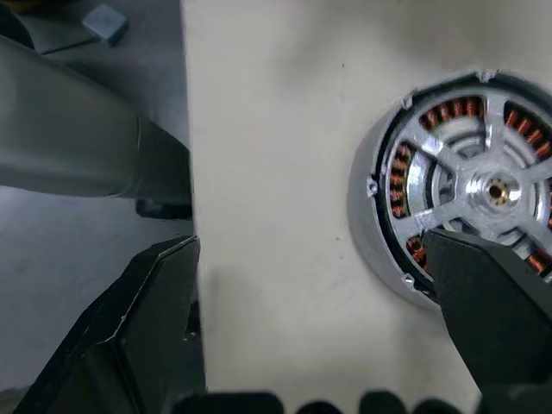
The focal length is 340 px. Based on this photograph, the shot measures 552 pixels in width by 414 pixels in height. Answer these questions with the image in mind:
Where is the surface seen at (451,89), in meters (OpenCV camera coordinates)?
(0.066, -0.045, 0.125)

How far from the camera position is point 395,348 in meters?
0.139

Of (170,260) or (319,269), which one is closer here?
(170,260)

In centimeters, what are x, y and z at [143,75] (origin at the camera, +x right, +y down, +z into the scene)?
(-31.9, -32.8, 82.0)

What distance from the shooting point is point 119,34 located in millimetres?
824

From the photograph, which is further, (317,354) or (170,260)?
(317,354)

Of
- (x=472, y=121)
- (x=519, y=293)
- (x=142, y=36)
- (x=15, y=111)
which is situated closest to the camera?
(x=519, y=293)

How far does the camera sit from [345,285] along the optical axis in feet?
0.454

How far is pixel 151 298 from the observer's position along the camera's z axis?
0.224ft

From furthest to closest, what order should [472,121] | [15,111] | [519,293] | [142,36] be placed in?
[142,36] → [15,111] → [472,121] → [519,293]

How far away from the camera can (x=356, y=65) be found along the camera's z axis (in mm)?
147

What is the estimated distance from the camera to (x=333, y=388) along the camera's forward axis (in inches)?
5.28

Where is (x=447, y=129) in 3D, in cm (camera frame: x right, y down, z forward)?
(6.5, -3.0, 12.6)

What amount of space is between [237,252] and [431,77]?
11.6 cm

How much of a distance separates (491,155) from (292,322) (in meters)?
0.099

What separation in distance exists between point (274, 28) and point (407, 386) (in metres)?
0.160

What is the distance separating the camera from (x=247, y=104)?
0.457 feet

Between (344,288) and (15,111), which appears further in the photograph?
(15,111)

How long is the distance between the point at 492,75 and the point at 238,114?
0.319 feet

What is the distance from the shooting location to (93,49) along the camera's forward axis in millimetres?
818

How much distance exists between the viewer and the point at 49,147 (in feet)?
0.749

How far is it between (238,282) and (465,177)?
0.094 meters

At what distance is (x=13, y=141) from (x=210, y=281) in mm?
173
